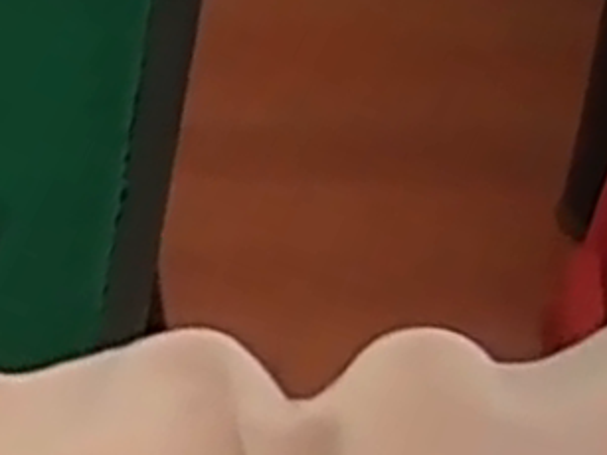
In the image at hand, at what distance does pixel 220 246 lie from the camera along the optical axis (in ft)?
4.847

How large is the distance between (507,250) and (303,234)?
0.203 meters

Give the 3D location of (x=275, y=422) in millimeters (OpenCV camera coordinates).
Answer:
(-7, 48, 383)

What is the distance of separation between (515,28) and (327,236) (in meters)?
0.272

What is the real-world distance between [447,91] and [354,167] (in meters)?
0.117

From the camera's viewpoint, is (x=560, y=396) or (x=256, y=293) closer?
(x=560, y=396)

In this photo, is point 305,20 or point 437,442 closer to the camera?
point 437,442

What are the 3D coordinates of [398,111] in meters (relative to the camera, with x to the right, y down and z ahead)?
(0.093, -0.113, 1.488)

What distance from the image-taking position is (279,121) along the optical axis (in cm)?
147.6

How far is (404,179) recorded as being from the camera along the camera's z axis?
58.78 inches

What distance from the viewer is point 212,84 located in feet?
4.791

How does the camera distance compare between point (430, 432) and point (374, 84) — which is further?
point (374, 84)

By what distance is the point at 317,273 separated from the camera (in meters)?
1.492

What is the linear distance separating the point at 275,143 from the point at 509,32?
25.1 centimetres

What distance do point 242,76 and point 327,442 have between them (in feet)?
3.629

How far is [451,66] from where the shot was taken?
1480mm

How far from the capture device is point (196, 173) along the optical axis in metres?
1.466

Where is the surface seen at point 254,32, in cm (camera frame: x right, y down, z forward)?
(-4.8, -18.7, 146.8)

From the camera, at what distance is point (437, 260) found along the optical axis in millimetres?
1506

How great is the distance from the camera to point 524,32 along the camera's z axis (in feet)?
4.797

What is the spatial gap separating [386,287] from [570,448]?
114.4 cm
